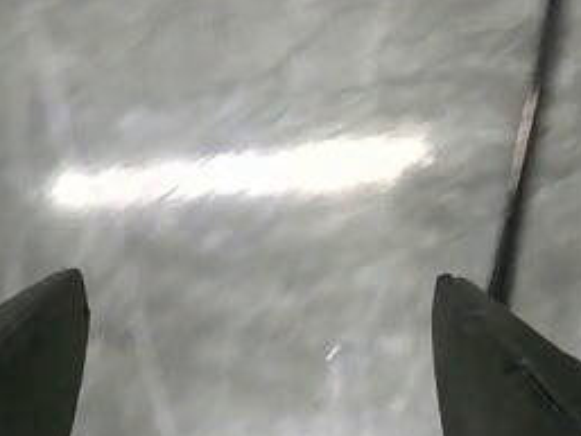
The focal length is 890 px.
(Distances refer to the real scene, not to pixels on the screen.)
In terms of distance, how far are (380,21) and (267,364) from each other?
0.12m

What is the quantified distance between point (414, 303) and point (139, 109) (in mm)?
111

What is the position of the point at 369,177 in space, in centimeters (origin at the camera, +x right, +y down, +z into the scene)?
(2.4, -1.3, 27.5)

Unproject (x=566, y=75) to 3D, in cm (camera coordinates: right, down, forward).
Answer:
(7.9, -4.1, 25.3)

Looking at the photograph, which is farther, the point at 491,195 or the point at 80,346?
the point at 491,195

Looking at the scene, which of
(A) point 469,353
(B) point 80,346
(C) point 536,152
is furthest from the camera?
(C) point 536,152

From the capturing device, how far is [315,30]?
0.902ft

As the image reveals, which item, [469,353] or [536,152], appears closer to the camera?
[469,353]

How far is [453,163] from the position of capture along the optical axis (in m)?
0.27

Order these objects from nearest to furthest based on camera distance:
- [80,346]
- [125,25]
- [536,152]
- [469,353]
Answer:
[469,353] → [80,346] → [536,152] → [125,25]

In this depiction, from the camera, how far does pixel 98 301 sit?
311mm

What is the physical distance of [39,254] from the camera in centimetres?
31.7

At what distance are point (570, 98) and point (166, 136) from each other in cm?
12.9

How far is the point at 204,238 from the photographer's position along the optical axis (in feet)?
0.97

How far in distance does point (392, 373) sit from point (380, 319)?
0.02 meters

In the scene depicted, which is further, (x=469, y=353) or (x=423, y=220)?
(x=423, y=220)

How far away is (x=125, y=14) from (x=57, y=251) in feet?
0.28

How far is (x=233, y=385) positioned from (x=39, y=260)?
0.08 meters

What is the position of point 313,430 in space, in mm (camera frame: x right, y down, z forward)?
(7, 69, 290)

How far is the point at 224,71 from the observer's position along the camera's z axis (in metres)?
0.29

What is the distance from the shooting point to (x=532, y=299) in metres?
0.26

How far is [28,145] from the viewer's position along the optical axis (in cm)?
31.3

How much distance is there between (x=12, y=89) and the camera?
313 mm
